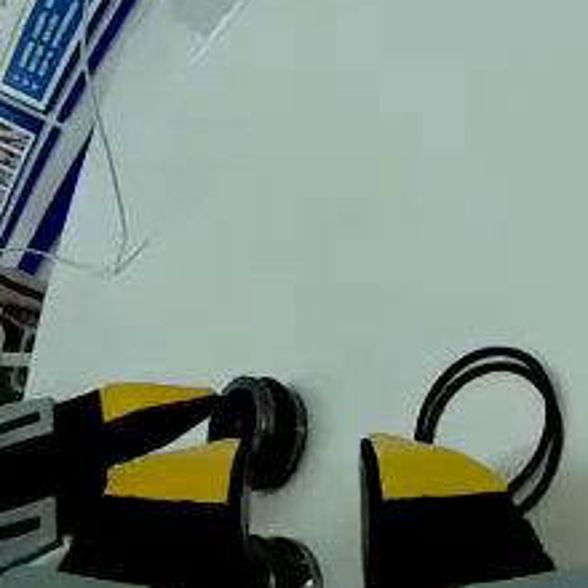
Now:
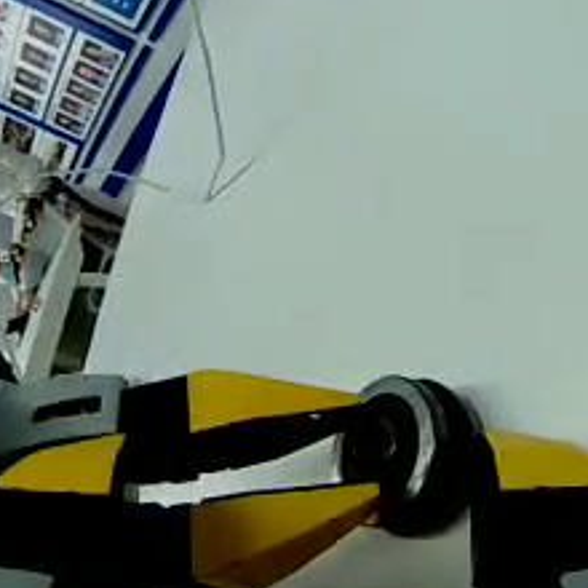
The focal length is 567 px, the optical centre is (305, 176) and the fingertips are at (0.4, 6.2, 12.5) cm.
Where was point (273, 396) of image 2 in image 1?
[160, 395]
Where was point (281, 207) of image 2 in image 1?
[174, 273]
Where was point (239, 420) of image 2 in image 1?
[134, 411]
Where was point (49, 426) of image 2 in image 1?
[4, 436]
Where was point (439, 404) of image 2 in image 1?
[271, 393]
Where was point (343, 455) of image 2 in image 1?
[213, 436]
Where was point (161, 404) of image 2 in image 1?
[82, 410]
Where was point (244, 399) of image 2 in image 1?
[140, 400]
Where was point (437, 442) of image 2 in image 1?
[269, 415]
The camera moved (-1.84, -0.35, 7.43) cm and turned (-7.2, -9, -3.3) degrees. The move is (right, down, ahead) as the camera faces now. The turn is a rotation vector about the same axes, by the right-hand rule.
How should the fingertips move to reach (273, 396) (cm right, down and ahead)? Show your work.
Same point in image 1: (160, 395)
Lens distortion: too large to triangulate
Depth by eye ≈ 14.7 cm
Right of the camera ≈ -0.9 cm
Down from the camera ≈ 6.0 cm
From the fingertips = (right, down, depth) - fingertips = (-0.9, 6.0, 14.7) - (0.4, 6.2, 12.5) = (-1.3, -0.2, 2.2) cm
Between the fingers? no
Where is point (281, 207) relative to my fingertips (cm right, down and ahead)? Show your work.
Same point in image 1: (174, 273)
Lens distortion: too large to triangulate
Depth by eye ≈ 31.5 cm
Right of the camera = (x - centre x) * depth / focal length = (281 - 305) * 31.5 / 567 = -1.3 cm
Down from the camera = (y - centre y) * depth / focal length = (207 - 176) * 31.5 / 567 = 1.7 cm
From the fingertips = (right, down, depth) - fingertips = (-1.3, 1.7, 31.5) - (0.4, 6.2, 12.5) = (-1.7, -4.5, 19.0) cm
Between the fingers? no
